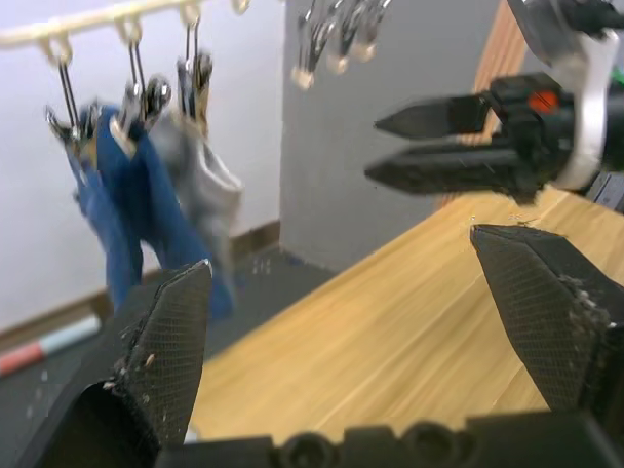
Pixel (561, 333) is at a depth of 7.0 cm.
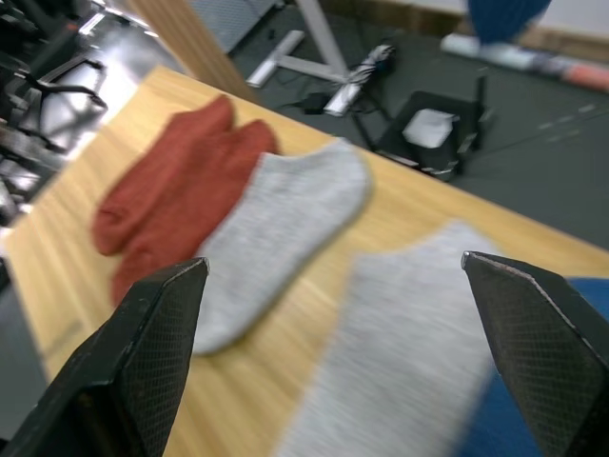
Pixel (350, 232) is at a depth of 27.1 cm.
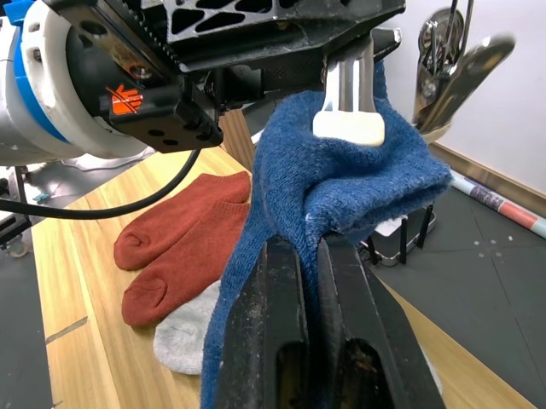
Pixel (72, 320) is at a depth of 36.5 cm.
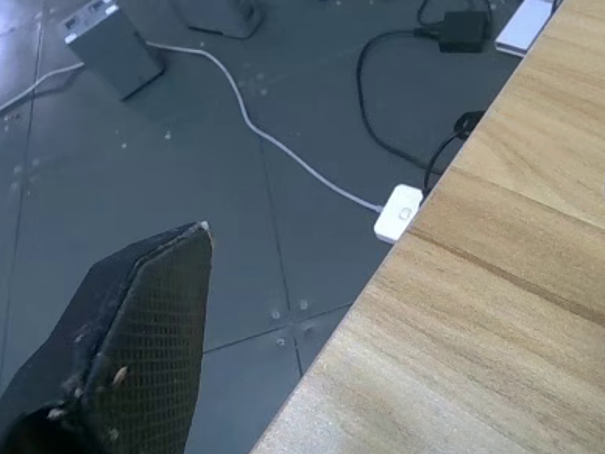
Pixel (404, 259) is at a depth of 17.9 cm.
